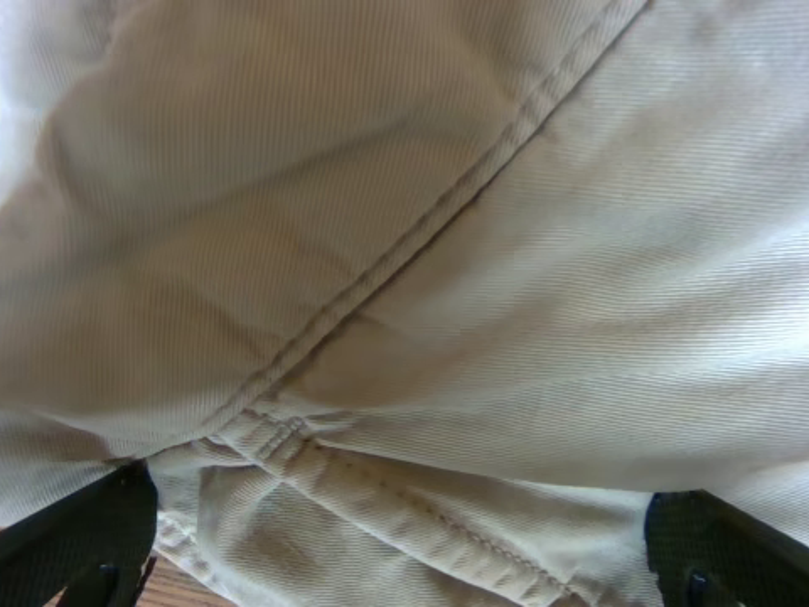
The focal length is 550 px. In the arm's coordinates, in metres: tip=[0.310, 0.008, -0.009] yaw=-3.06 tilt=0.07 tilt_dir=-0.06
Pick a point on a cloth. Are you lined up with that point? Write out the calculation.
Cloth: at (460, 267)
Going straight down, the gripper lands at: (402, 498)
Gap right in the picture ≈ 0.009 m
Gap up in the picture ≈ 0.043 m
Picture right, in the arm's axes = (cos(yaw), sin(yaw)) = (cos(-3.06), sin(-3.06)) = (-0.997, -0.082)
Picture up, in the arm's axes = (-sin(yaw), cos(yaw)) = (0.082, -0.997)
Move = gap right × picture right + gap up × picture up = 0.009 × (-0.997, -0.082) + 0.043 × (0.082, -0.997) = (-0.005, -0.044) m
Goal = tip + move = (0.310, 0.008) + (-0.005, -0.044) = (0.305, -0.036) m
Distance to move = √((-0.005)² + (-0.044)²) = 0.044 m
Lined up (within 0.02 m)? 0.044 ≥ 0.02, so no
